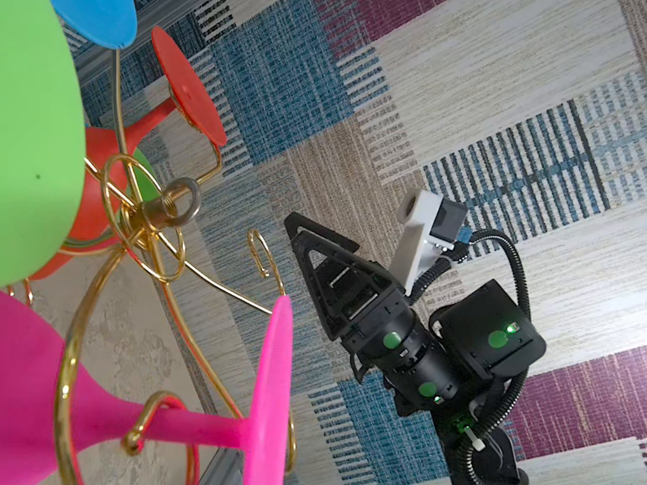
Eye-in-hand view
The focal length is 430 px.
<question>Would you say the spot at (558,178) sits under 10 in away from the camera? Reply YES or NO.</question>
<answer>NO.</answer>
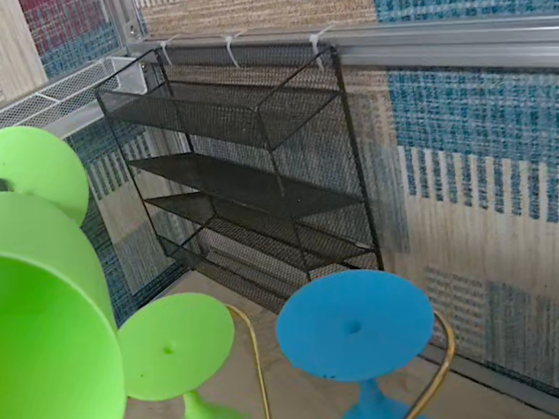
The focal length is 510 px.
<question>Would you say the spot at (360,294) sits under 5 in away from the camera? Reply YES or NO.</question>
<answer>NO.</answer>
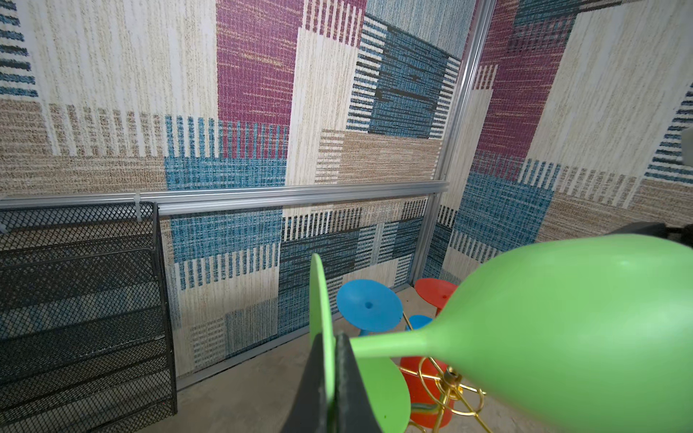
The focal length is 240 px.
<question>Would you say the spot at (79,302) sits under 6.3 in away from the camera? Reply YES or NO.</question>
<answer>NO.</answer>
